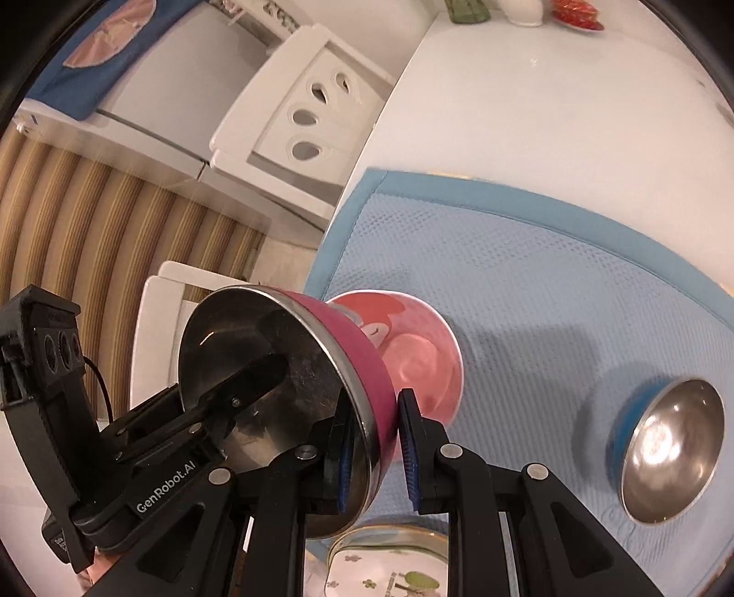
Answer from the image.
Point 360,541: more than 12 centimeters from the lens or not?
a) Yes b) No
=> a
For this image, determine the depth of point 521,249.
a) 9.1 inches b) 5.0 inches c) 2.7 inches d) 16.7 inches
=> a
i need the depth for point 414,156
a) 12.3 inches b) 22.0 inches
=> a
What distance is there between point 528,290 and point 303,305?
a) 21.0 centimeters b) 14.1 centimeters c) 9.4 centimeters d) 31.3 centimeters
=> a
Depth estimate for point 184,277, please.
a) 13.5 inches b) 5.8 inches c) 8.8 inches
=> a
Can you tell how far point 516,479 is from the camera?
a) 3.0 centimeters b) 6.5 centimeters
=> b
